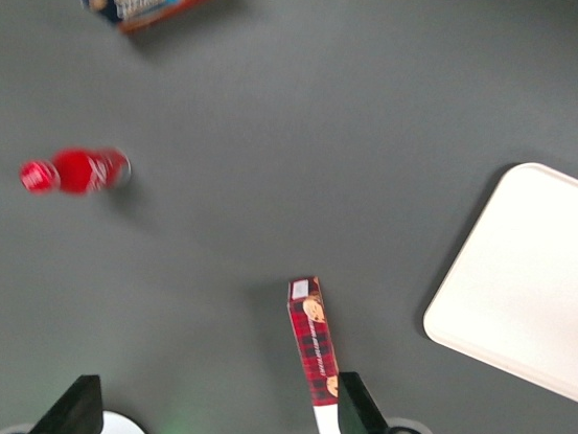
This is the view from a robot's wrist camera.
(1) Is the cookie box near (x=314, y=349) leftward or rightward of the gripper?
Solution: right
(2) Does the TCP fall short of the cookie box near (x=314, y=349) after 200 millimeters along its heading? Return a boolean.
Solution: true
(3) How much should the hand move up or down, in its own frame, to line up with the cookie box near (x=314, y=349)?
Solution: 131 millimeters down
